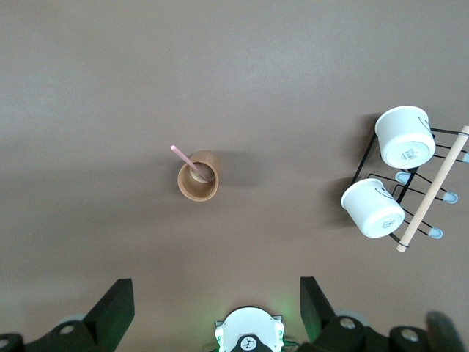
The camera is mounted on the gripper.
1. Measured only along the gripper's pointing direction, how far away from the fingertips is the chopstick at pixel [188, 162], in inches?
Roughly 14.5 in.
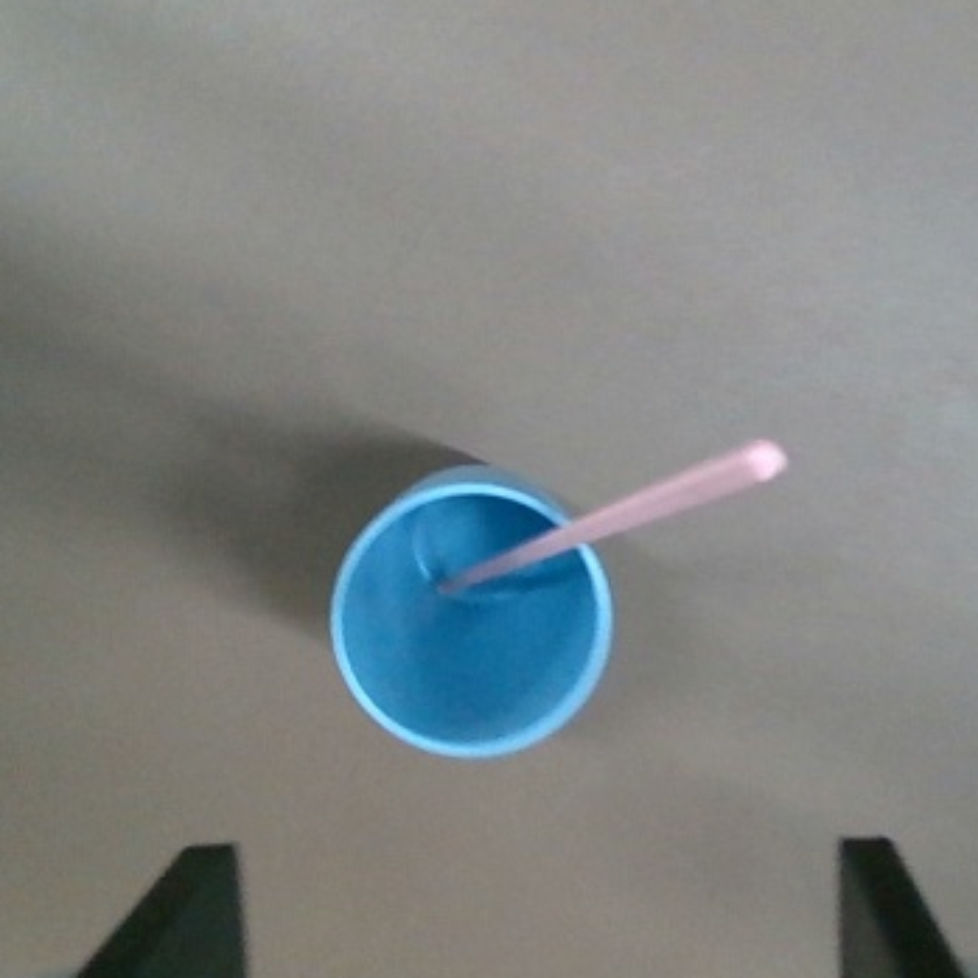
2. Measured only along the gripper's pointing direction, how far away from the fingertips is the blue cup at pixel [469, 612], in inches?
Roughly 9.3 in.
